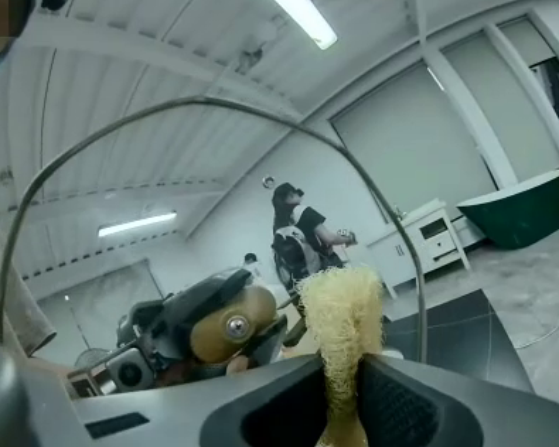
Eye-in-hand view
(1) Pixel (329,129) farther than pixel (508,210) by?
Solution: The extra depth of pixel (329,129) over pixel (508,210) is 1.75 meters.
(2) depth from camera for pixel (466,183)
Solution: Along the camera's viewing axis, pixel (466,183) is 2.04 meters out.
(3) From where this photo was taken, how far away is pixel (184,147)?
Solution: In this image, the depth of pixel (184,147) is roughly 2.84 meters.
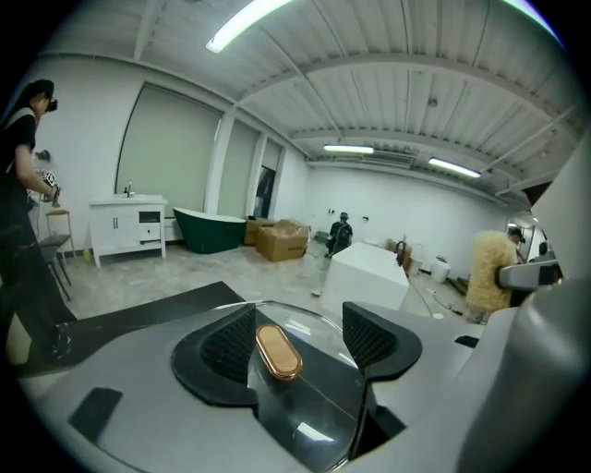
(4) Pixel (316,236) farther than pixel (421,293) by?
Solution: The extra depth of pixel (316,236) over pixel (421,293) is 2.59 meters.
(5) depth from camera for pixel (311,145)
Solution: Along the camera's viewing axis, pixel (311,145) is 3.71 meters out.
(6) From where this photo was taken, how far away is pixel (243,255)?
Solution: In this image, the depth of pixel (243,255) is roughly 2.27 meters.
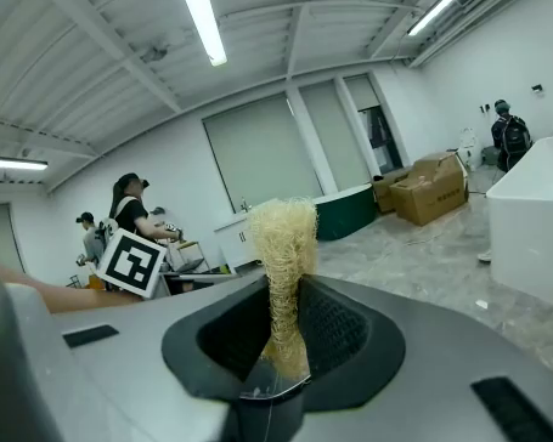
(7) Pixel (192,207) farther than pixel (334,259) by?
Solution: The extra depth of pixel (192,207) over pixel (334,259) is 0.90 meters.
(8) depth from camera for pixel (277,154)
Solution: Along the camera's viewing axis, pixel (277,154) is 3.03 meters out.
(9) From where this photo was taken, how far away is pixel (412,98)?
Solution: In this image, the depth of pixel (412,98) is roughly 2.72 meters.
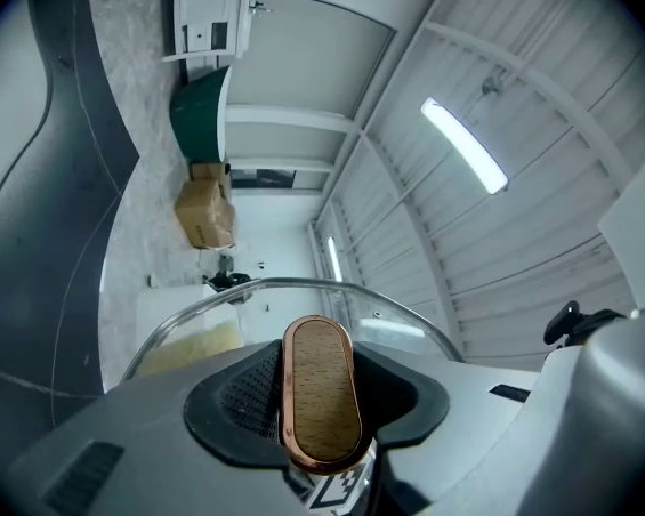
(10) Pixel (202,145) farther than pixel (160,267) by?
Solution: The extra depth of pixel (202,145) over pixel (160,267) is 0.37 meters.
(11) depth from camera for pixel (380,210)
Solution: Along the camera's viewing axis, pixel (380,210) is 2.79 meters out.
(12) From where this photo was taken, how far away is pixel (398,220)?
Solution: In this image, the depth of pixel (398,220) is roughly 2.43 meters.
